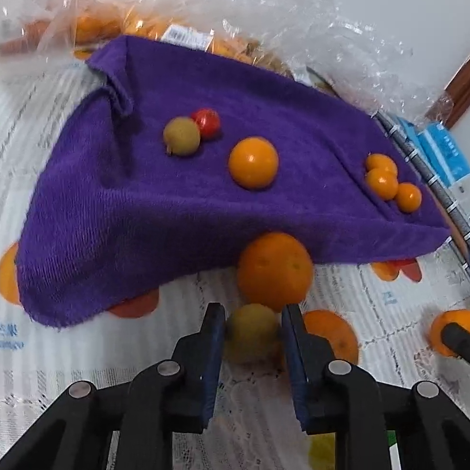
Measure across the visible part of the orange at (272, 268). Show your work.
Physical span ≈ 3.8 cm
Endpoints: (239, 257), (311, 283)
Apparent span = √((311 - 239)² + (283 - 257)²) = 77 px
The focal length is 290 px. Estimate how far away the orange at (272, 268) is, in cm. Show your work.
Depth = focal length × physical span / apparent span = 290 × 3.8 / 77 = 14.3 cm
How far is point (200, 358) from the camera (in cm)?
8.5
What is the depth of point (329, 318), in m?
0.132
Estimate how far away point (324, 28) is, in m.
0.363
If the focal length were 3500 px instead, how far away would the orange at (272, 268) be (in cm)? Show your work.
Depth = focal length × physical span / apparent span = 3500 × 3.8 / 77 = 172.7 cm
